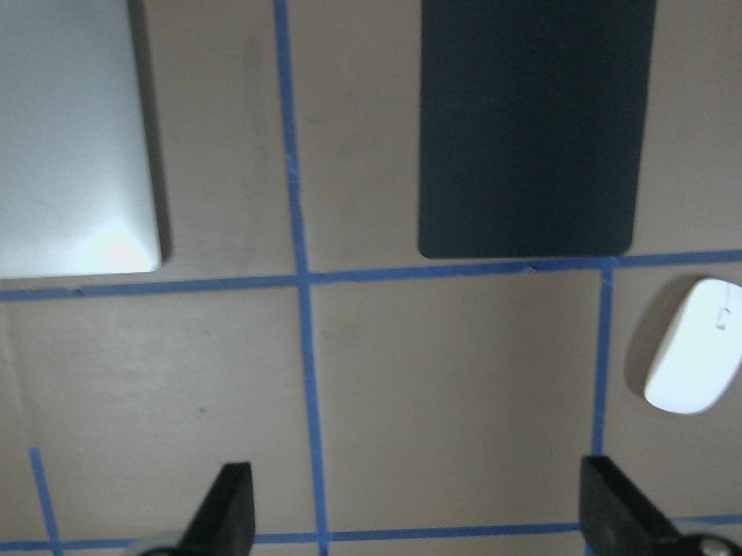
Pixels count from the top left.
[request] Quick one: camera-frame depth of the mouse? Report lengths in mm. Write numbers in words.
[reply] Four hundred nineteen millimetres.
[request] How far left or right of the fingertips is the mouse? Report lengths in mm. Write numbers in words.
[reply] Right two hundred thirty-eight millimetres.
